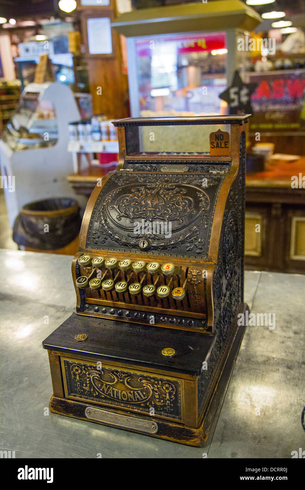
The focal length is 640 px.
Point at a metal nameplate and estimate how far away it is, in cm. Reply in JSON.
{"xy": [121, 420], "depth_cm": 110.1}
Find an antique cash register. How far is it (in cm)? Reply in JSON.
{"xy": [158, 281], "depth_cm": 115.5}
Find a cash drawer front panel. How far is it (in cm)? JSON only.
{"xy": [123, 388], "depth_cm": 109.6}
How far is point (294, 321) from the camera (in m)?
1.393
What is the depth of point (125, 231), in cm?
118.9
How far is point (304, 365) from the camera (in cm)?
123.7
